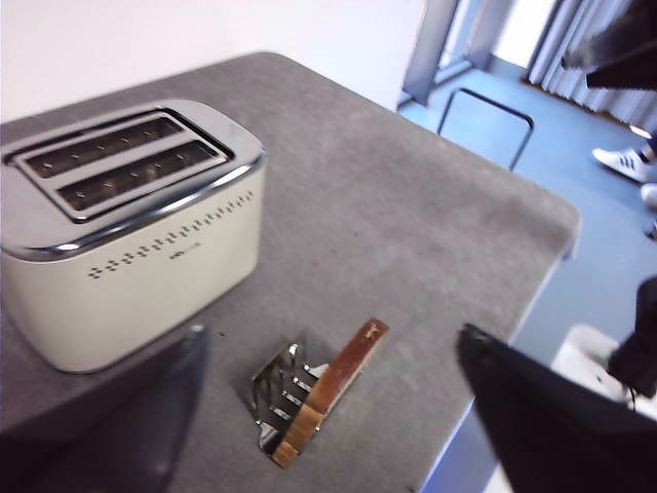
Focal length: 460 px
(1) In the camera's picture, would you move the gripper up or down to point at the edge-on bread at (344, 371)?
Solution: down
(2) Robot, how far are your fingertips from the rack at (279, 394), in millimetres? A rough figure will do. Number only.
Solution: 370
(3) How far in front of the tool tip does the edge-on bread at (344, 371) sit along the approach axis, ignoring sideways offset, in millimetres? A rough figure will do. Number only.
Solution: 182
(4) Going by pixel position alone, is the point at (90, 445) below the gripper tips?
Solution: yes
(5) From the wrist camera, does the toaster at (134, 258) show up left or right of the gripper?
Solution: left
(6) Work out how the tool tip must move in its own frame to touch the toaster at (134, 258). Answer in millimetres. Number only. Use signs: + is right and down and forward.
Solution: (-166, 72, 243)
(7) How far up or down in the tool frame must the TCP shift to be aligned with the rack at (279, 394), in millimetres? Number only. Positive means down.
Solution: 237
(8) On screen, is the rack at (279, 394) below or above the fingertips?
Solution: below
